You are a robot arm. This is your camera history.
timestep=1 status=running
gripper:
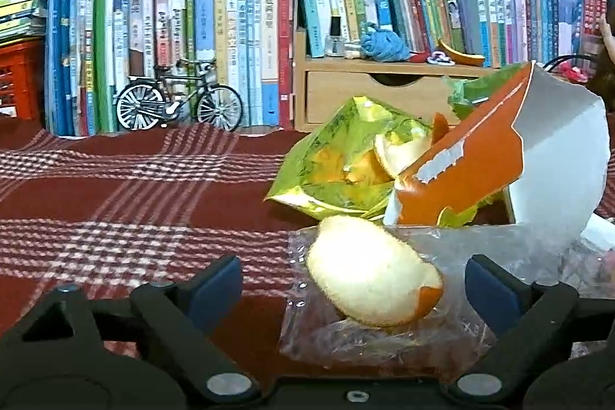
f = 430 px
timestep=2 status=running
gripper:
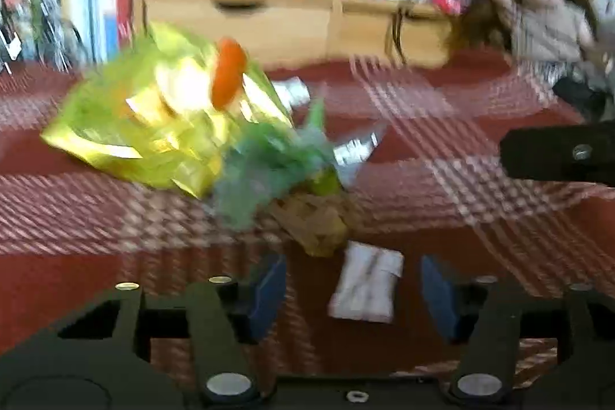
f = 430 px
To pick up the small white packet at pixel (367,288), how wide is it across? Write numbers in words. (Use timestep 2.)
three centimetres
